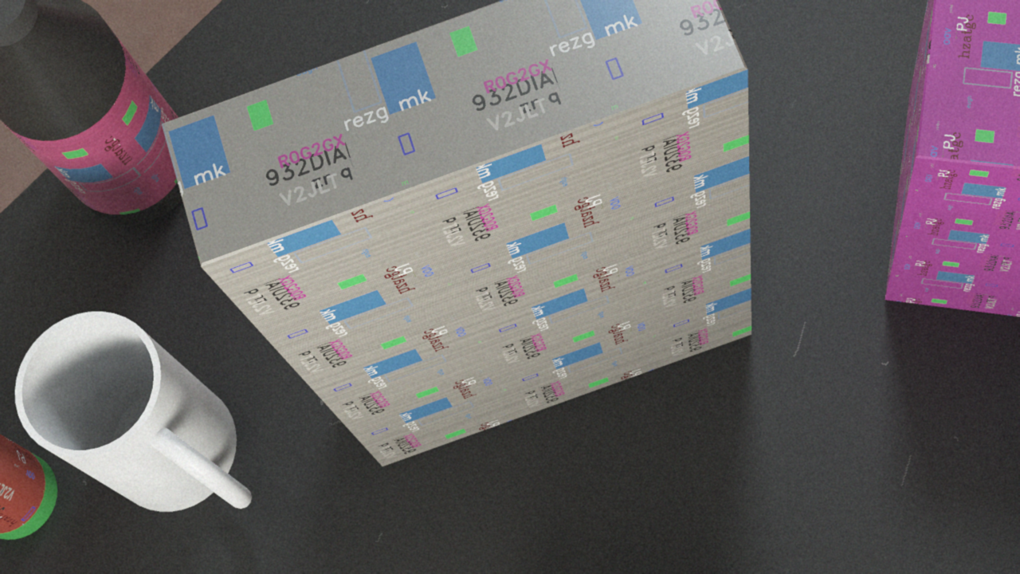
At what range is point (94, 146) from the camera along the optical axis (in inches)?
30.79

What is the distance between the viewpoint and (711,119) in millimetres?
566

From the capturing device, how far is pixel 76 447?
2.529ft

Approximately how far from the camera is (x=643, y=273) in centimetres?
67.9

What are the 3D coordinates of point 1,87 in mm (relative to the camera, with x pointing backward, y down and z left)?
(-742, -88, 225)

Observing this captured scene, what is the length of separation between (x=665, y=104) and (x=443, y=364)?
0.652 ft

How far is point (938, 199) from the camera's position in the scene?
0.67 meters

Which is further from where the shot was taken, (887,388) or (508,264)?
(887,388)

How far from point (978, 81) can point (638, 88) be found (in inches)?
6.89

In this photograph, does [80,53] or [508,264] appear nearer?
[508,264]

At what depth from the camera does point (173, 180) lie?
2.790ft

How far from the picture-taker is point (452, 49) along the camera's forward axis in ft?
1.82

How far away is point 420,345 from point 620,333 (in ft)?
0.35

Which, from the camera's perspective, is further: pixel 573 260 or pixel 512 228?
pixel 573 260

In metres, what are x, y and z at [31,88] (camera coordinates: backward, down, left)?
(-0.739, -0.088, 0.211)

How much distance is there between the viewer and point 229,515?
80.8 centimetres

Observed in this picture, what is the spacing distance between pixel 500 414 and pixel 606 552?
81mm
